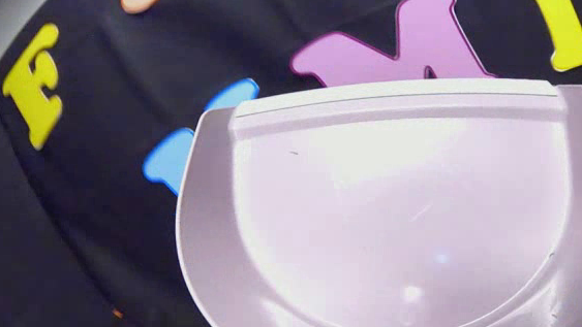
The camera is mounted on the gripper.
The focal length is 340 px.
Quick one: depth of pixel column 333, row 214? (in cm) Return JSON.

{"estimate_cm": 14}

Find the dustpan. Give the pixel, then the depth in cm. Return JSON.

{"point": [402, 222], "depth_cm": 13}

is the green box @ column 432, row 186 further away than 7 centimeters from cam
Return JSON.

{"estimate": null}

What's the camera's distance to pixel column 386, row 288? (in cm) Return JSON.

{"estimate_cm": 13}

